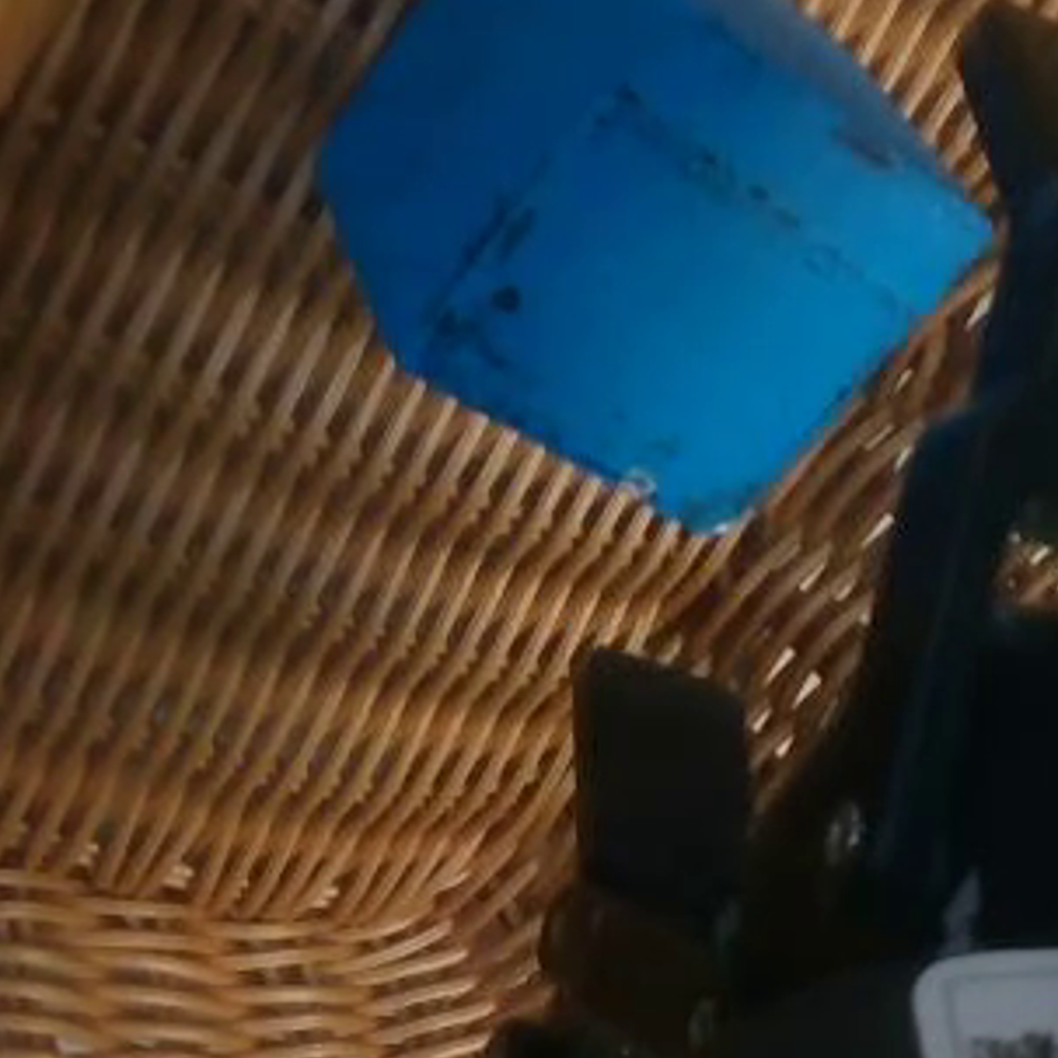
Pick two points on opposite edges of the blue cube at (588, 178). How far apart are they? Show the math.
True size ≈ 6.8 cm
Opposite edges: (399, 29), (857, 390)
Apparent size = √((857 − 399)² + (390 − 29)²) = 583 px
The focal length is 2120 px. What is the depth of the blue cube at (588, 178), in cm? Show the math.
Distance = focal length × true size ÷ apparent size = 2120 × 6.8 ÷ 583 = 24.7 cm
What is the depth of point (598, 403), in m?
0.24
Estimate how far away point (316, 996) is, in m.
0.35
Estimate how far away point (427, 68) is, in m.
0.24
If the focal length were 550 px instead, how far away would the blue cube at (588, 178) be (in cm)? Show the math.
Distance = focal length × true size ÷ apparent size = 550 × 6.8 ÷ 583 = 6.4 cm
